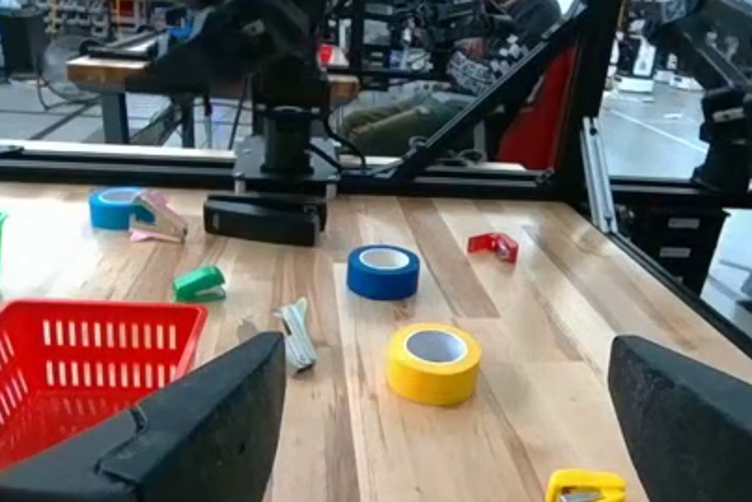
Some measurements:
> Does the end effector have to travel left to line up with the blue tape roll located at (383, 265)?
Yep.
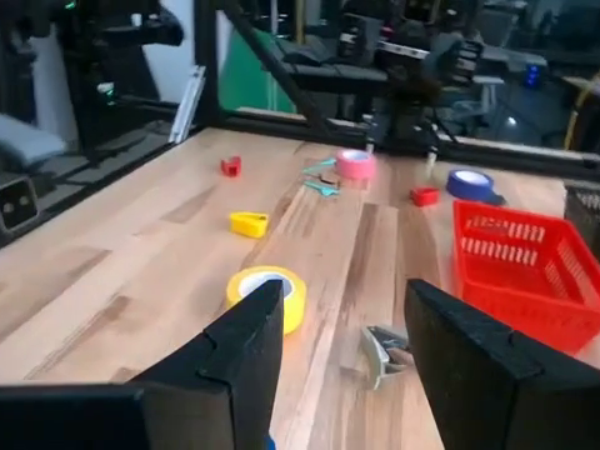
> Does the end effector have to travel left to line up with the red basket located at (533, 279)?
Nope.
